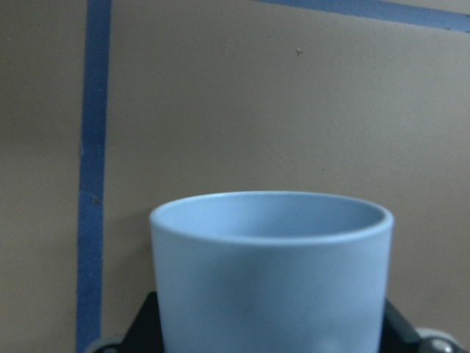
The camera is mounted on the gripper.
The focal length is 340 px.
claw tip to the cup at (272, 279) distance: 71 mm
